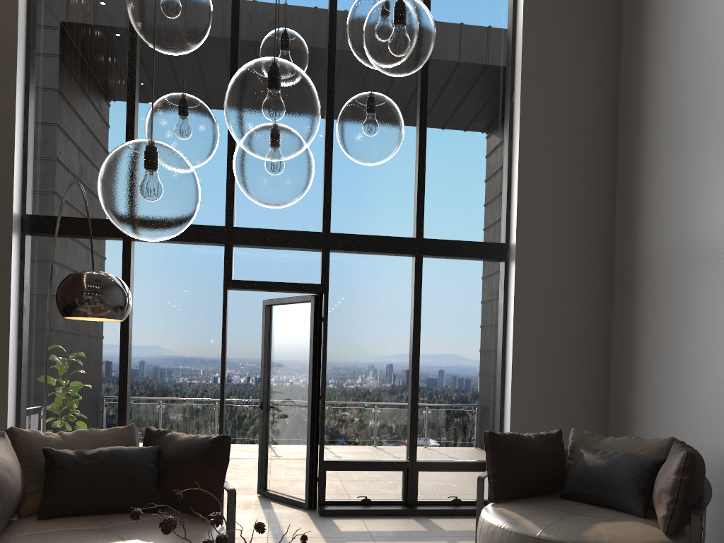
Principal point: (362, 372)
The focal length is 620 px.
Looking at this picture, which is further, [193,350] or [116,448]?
[193,350]

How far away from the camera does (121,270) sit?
5.41 m

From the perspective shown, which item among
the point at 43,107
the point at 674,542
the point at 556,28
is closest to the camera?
the point at 674,542

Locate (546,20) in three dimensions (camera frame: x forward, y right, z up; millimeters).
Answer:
(5646, 1687, 3212)

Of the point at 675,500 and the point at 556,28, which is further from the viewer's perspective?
the point at 556,28

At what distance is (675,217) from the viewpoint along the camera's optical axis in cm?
488

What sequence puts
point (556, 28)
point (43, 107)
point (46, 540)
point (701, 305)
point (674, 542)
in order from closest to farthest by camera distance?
point (46, 540) → point (674, 542) → point (701, 305) → point (43, 107) → point (556, 28)

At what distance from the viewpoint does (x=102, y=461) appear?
11.9ft

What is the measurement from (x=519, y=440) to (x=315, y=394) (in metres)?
1.97

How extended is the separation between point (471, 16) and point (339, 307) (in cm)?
302

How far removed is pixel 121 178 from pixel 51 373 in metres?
4.51

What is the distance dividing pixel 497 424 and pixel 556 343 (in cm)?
93

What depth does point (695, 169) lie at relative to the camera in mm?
4659

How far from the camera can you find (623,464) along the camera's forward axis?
413 centimetres

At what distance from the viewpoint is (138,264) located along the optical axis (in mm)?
5433

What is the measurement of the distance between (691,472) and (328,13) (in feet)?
16.0

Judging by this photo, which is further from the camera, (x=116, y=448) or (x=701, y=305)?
(x=701, y=305)

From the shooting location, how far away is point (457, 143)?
582 centimetres

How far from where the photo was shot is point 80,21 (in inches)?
210

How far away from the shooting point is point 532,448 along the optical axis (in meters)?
4.48

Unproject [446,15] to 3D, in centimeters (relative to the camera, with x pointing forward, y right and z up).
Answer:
(579, 79, 334)

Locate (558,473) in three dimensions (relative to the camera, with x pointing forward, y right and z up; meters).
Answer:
(4.55, 1.44, -0.74)

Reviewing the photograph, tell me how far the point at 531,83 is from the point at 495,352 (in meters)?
2.47
